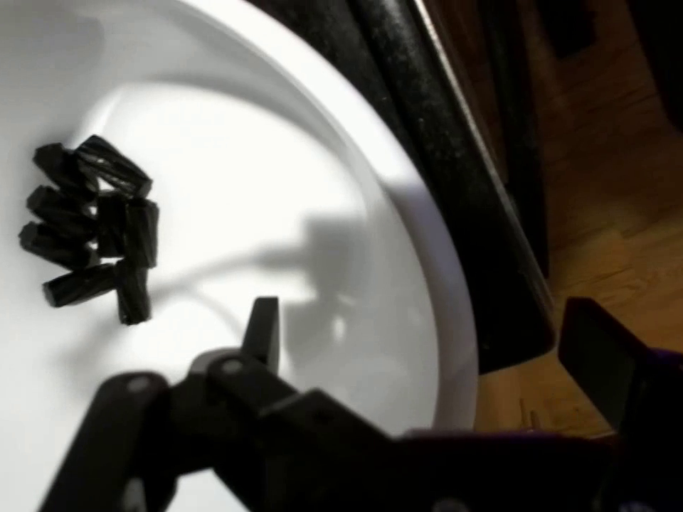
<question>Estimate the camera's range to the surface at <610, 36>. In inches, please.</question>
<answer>41.5 inches</answer>
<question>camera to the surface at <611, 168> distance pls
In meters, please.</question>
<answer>1.141 meters</answer>
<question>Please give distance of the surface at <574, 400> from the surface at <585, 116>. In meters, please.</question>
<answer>0.730 meters</answer>
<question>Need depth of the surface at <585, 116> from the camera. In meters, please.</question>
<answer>1.110 meters</answer>
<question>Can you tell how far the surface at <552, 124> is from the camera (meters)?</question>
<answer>1.125 meters</answer>
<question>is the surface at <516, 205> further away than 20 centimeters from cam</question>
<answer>yes</answer>
